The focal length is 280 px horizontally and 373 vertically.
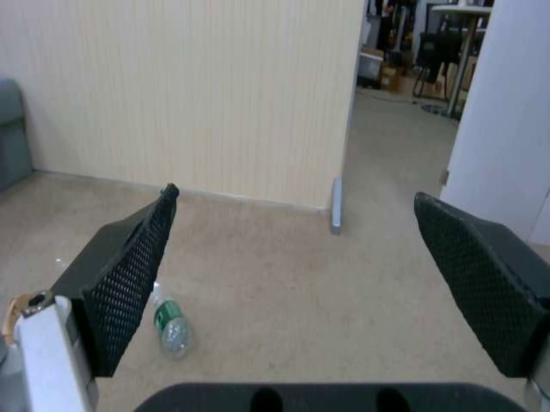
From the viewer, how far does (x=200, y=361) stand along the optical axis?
592mm

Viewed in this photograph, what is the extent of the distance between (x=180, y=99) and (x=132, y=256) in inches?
40.60

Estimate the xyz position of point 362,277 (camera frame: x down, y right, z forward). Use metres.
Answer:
(0.160, 0.257, 0.841)

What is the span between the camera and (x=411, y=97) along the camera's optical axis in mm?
3479

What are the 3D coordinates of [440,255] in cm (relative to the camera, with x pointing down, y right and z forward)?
(1.4, 6.3, 10.7)

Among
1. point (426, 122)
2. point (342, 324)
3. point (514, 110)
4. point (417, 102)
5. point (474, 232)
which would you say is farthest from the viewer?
point (417, 102)

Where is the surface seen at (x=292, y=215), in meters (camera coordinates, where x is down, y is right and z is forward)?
(0.024, 0.061, 1.074)

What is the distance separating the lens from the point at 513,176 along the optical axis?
3.234ft

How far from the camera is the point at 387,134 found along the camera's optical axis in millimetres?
2095

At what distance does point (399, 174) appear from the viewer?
150.8cm

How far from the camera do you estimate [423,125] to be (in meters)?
2.445

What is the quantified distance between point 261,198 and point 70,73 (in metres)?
0.780

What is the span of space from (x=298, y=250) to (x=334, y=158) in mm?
319

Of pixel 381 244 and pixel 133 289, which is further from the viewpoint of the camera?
pixel 381 244

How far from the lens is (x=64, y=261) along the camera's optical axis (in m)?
0.785

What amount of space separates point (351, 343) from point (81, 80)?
3.714ft

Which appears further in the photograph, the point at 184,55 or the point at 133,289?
the point at 184,55

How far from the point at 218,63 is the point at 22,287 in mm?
740

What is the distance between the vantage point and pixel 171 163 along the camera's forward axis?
3.630 ft

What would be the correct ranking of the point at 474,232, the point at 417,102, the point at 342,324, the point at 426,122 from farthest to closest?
the point at 417,102 → the point at 426,122 → the point at 342,324 → the point at 474,232

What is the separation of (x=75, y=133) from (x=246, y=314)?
91.1 cm

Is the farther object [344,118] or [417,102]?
[417,102]

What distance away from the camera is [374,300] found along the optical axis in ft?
2.552
